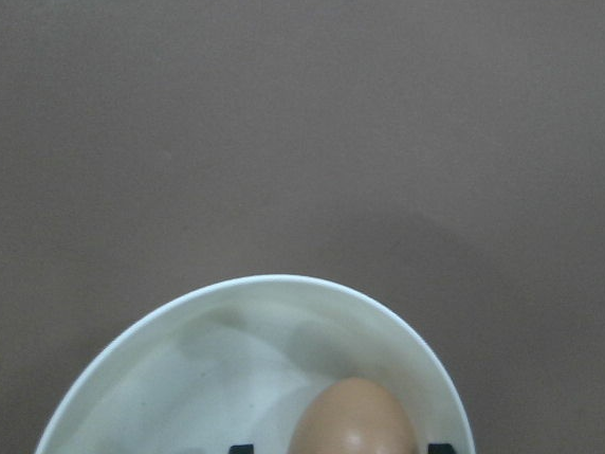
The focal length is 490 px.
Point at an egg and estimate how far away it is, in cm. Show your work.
Pixel: (352, 418)
Opposite edges: (303, 415), (407, 415)
Size in pixels = 407 - 303 = 104 px
True size ≈ 3.3 cm
Depth = focal length · true size / size in pixels = 490 · 3.3 / 104 = 15.5 cm
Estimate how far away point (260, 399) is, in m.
0.17
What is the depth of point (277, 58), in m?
0.19
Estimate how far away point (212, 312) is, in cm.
17.1
